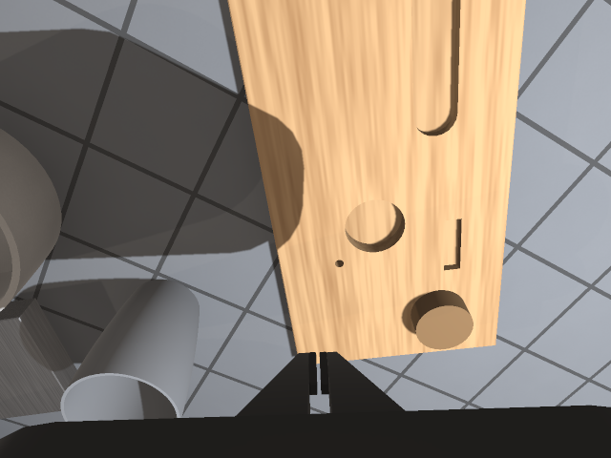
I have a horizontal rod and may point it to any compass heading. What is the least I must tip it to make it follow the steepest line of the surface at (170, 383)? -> roughly 89 degrees
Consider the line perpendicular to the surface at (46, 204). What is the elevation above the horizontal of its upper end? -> roughly 3 degrees
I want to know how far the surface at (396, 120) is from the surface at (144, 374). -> roughly 0.150 m
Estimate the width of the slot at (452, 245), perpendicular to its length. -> roughly 0.008 m
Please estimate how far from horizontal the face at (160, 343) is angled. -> roughly 87 degrees
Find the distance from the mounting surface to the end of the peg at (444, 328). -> roughly 0.013 m
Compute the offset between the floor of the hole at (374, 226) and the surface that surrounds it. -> roughly 0.008 m
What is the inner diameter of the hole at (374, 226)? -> roughly 0.029 m
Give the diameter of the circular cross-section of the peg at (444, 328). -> roughly 0.030 m
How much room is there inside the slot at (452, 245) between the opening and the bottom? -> roughly 0.004 m
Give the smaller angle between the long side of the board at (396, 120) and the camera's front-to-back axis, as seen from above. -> roughly 7 degrees
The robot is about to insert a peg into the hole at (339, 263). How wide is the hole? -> roughly 0.004 m
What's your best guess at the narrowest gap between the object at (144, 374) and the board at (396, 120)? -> roughly 0.049 m
